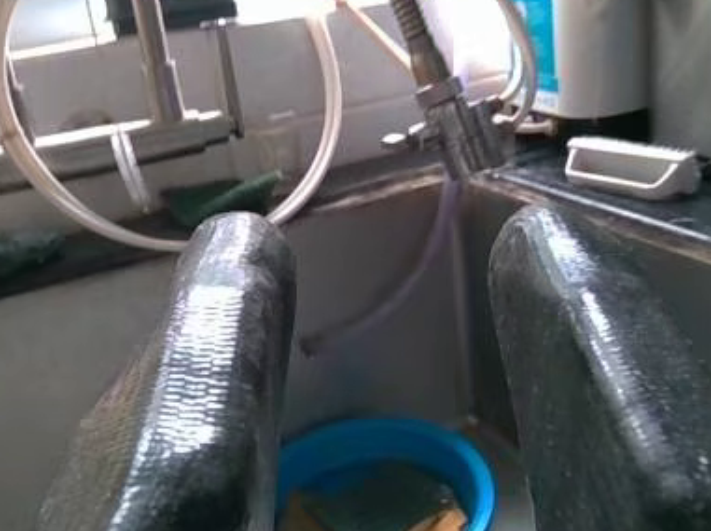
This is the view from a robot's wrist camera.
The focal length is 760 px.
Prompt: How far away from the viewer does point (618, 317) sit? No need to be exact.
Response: 71 mm.

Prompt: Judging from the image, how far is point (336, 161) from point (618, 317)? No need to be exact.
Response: 505 mm.

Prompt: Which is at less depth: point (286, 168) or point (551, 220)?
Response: Point (551, 220).

